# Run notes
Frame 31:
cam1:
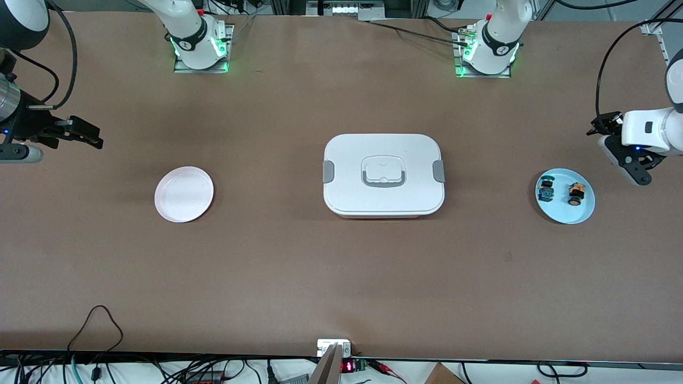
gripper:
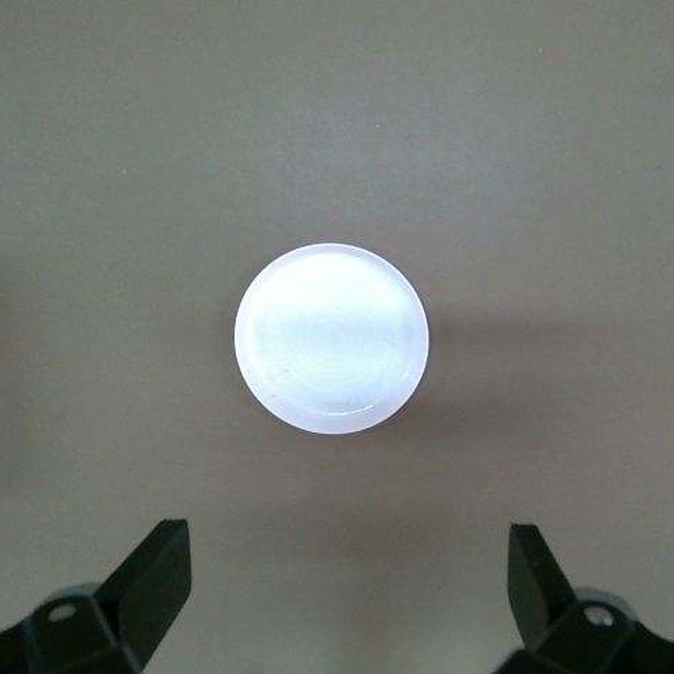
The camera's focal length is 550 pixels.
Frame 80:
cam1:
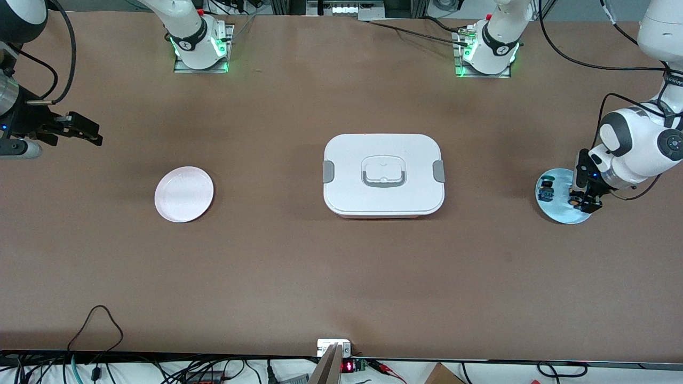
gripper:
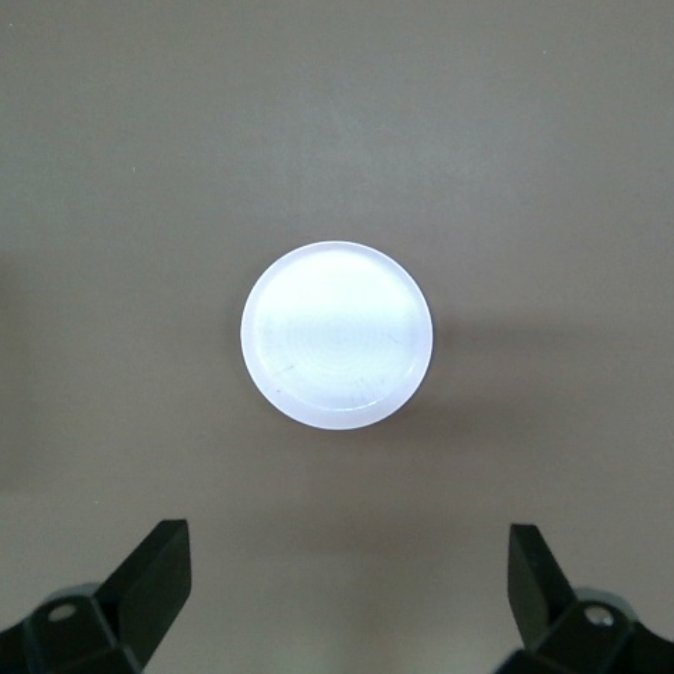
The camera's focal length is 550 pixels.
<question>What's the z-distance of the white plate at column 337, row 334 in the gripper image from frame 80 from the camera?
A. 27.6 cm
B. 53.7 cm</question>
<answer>B. 53.7 cm</answer>
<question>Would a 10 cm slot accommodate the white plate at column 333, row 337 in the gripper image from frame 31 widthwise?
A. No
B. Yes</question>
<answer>A. No</answer>
